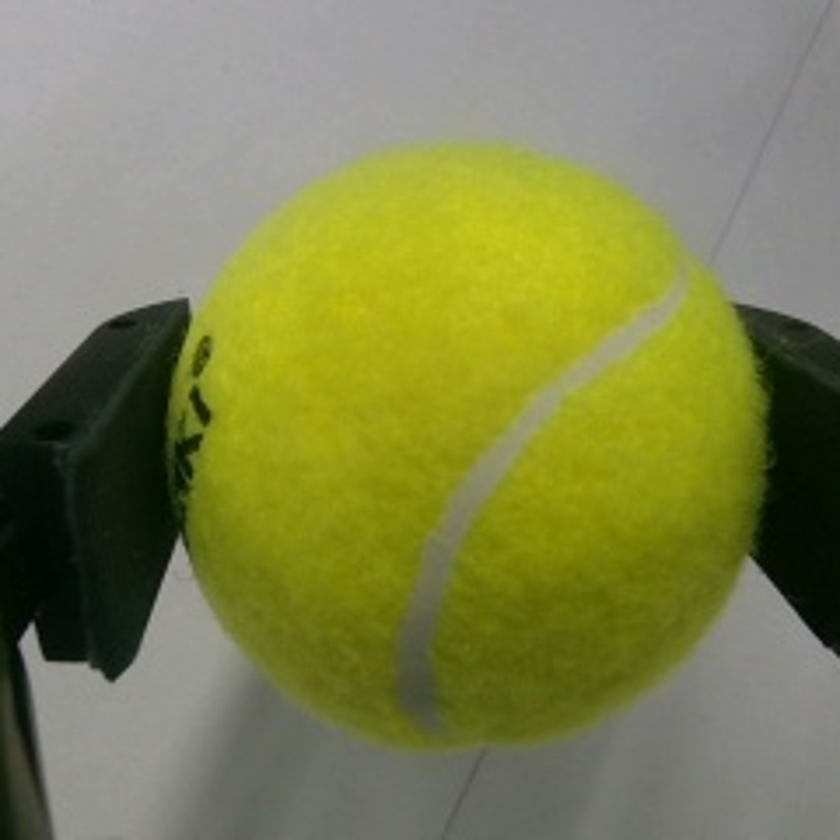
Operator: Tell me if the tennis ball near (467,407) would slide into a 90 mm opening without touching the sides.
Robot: yep
